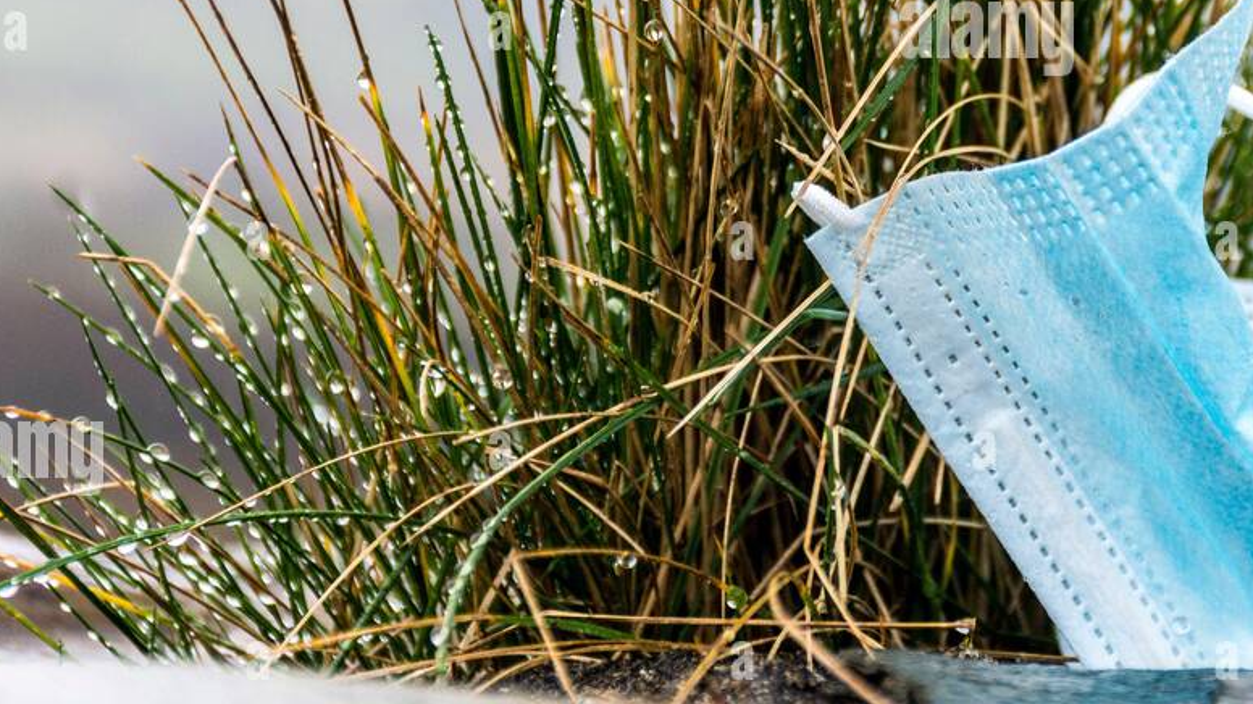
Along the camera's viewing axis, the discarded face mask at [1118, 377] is 0.429 m out.
